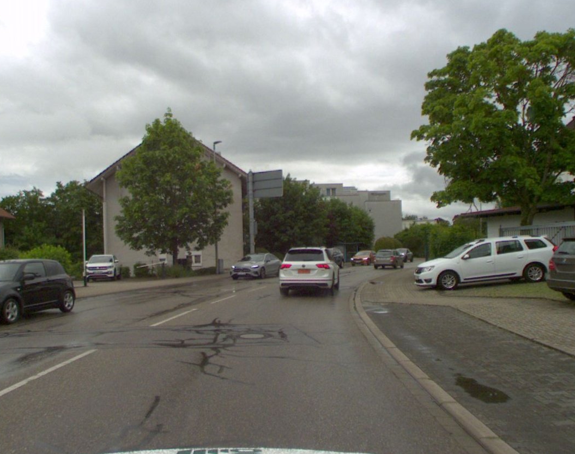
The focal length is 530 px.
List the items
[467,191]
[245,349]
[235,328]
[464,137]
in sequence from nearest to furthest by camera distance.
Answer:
[245,349] → [235,328] → [467,191] → [464,137]

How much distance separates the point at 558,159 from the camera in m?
23.7

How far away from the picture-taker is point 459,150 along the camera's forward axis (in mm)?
22791

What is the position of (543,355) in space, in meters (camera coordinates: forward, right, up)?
(7.61, 3.34, -1.71)

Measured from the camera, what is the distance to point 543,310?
1161 centimetres

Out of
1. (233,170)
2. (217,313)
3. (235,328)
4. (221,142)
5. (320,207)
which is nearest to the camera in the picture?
(235,328)

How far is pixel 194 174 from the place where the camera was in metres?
32.0

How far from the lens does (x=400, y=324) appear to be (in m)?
11.1

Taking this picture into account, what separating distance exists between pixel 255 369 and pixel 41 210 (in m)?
77.8

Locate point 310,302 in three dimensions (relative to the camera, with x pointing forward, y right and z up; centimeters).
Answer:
(1552, 55, -218)

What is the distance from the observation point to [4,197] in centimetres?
7238

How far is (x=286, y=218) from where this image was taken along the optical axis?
50884mm

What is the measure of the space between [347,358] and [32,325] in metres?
7.12

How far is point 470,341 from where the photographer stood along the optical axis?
28.8ft

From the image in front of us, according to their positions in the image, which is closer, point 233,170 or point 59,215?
point 233,170

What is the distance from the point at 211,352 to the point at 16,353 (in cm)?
293

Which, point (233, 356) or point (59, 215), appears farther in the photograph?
point (59, 215)

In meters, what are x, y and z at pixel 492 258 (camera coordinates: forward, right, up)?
(18.06, 6.37, -1.01)

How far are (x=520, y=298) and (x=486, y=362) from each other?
743cm

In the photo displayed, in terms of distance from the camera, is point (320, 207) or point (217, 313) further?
point (320, 207)

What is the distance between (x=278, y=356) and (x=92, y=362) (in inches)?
103

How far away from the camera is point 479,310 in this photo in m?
12.0

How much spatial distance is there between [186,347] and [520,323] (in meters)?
5.93
